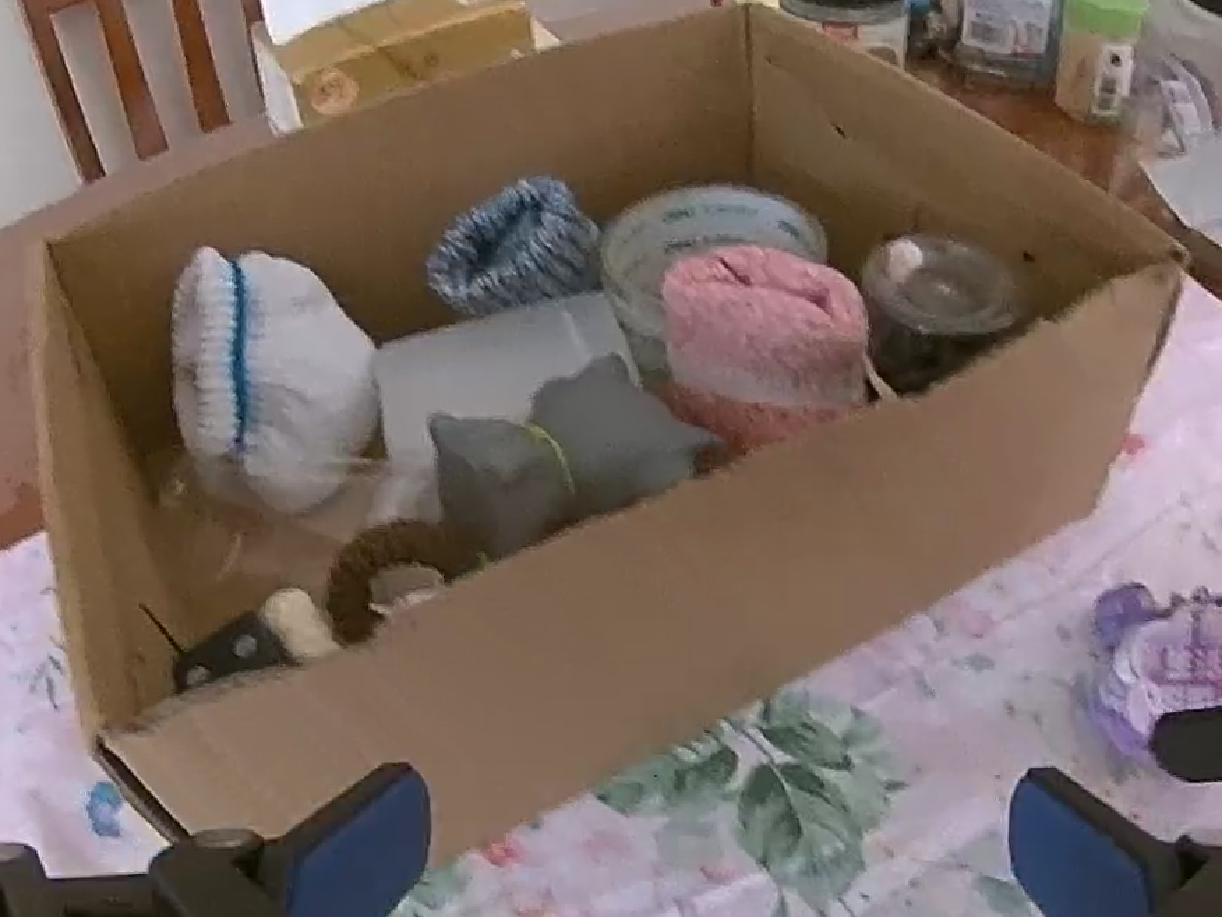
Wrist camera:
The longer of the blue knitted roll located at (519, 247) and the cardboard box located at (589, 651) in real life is the cardboard box.
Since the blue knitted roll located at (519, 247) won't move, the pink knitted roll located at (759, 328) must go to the left in the image to meet it.
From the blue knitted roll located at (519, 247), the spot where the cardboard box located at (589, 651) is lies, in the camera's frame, 1.6 inches right, 4.8 inches down and 4.6 inches back.
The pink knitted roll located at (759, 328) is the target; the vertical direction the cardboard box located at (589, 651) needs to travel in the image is up.
